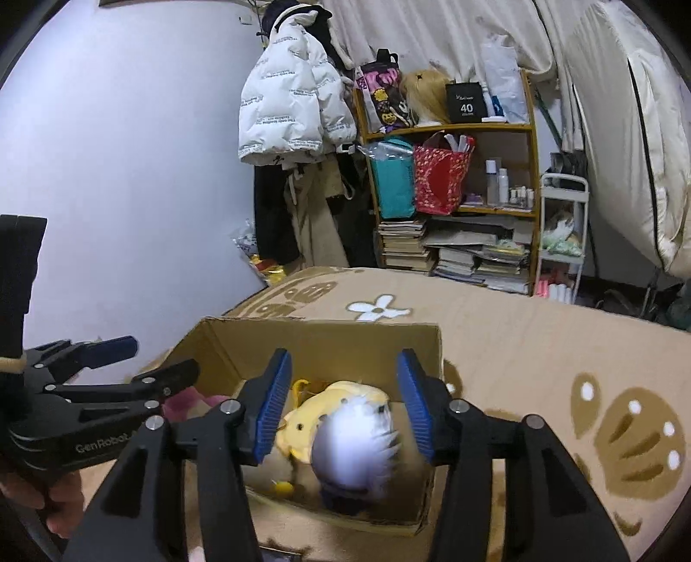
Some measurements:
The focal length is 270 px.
Operator: Give me the range from the camera to point x=205, y=231.
Options: 5.36 meters | 1.11 meters | 1.87 meters | 3.17 meters
Robot: 1.11 meters
Operator: Between point x=180, y=102 and point x=258, y=368, which is at greater depth?
Options: point x=258, y=368 | point x=180, y=102
Robot: point x=180, y=102
Operator: Depth of point x=334, y=317 from the viewer?
Options: 0.30 meters | 0.43 meters
Robot: 0.43 meters
Operator: For this photo, is point x=325, y=157 or point x=385, y=511 closer to the camera?
Options: point x=325, y=157 | point x=385, y=511
Robot: point x=385, y=511
Operator: Between point x=180, y=102 and point x=385, y=511, what's the distance?
Options: 1.48 meters | 2.13 meters
Robot: 1.48 meters
Operator: Could you check if point x=473, y=140 is closer to the camera than 0.4 meters?
Options: No | Yes
Robot: No
